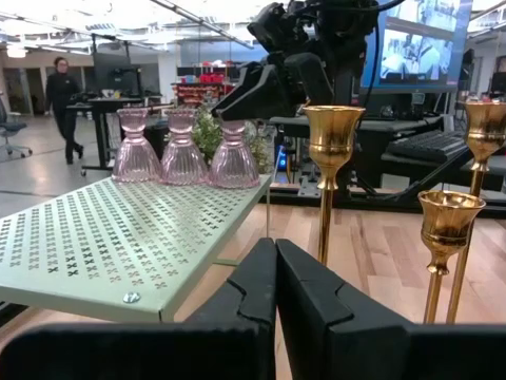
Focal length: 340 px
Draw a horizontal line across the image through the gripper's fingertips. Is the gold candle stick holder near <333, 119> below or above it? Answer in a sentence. The gold candle stick holder near <333, 119> appears above the gripper's fingertips in the image.
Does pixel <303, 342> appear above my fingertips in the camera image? No.
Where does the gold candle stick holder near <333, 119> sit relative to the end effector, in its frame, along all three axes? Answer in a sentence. Relative to the jaws and in their own frame, the gold candle stick holder near <333, 119> is 3.6 cm to the right, 3.1 cm up and 8.2 cm forward.
